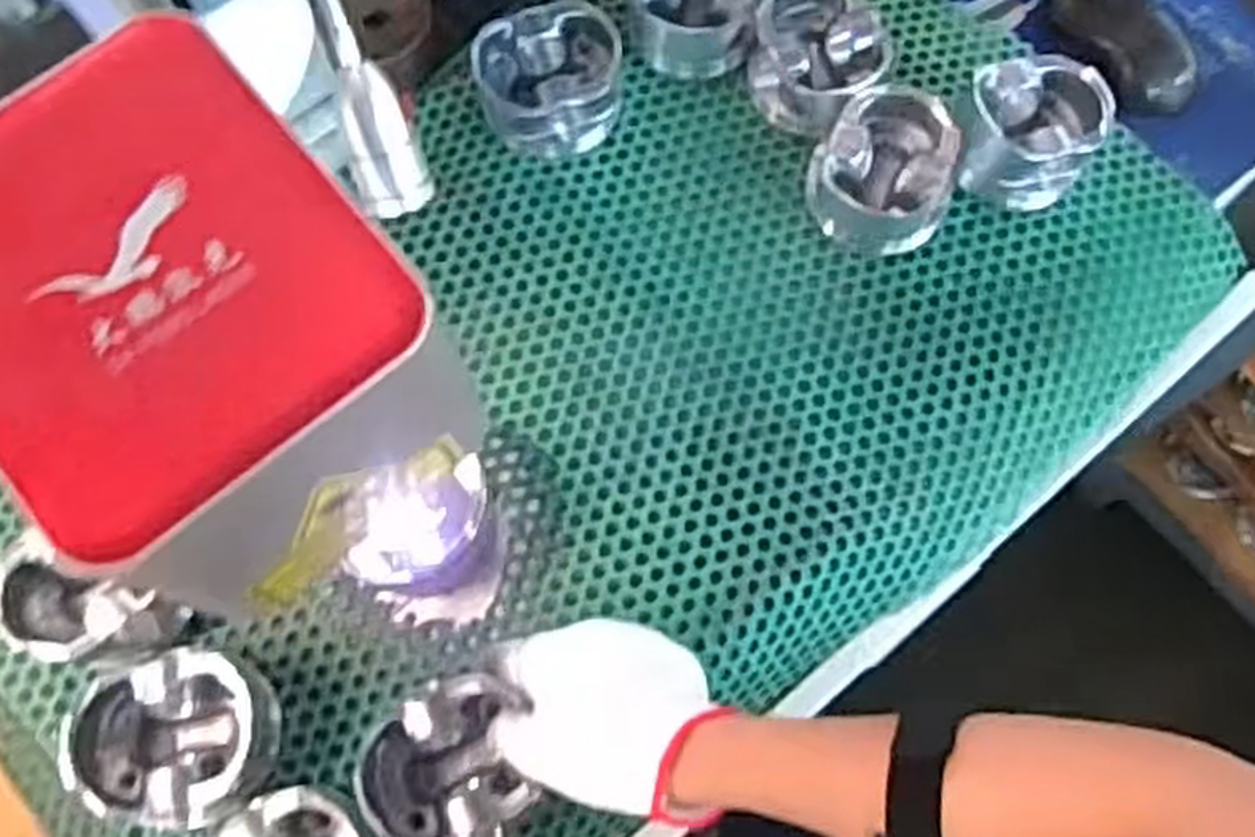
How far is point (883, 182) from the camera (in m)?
0.657
